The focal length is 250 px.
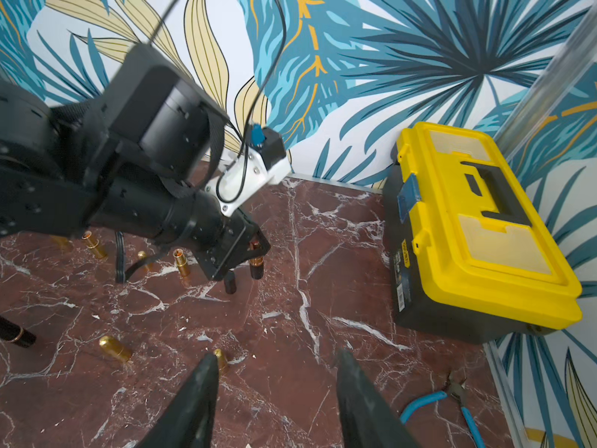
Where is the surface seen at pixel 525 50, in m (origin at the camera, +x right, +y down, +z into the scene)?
(0.383, -0.276, 0.464)

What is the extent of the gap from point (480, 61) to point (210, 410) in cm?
62.5

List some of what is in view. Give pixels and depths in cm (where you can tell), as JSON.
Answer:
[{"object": "black lipstick", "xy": [6, 329], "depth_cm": 30.8}, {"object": "cap", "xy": [230, 285]}]

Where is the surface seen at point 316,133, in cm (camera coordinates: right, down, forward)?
(4.1, -20.2, 60.9)

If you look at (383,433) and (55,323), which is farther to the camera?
(55,323)

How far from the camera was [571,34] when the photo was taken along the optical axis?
446 mm

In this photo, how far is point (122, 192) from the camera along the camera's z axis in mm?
167

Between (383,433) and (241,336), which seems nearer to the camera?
(383,433)

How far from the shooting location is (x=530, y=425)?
1.404 ft

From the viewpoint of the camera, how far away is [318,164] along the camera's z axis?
0.667 meters

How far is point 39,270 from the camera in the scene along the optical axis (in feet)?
1.354

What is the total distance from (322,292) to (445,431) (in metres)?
0.241

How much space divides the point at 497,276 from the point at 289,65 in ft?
1.569

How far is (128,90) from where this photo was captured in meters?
0.141

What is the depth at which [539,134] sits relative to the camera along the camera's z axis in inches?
19.71

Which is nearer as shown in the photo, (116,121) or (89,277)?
(116,121)

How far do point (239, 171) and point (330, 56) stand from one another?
14.72 inches

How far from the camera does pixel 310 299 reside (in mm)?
459
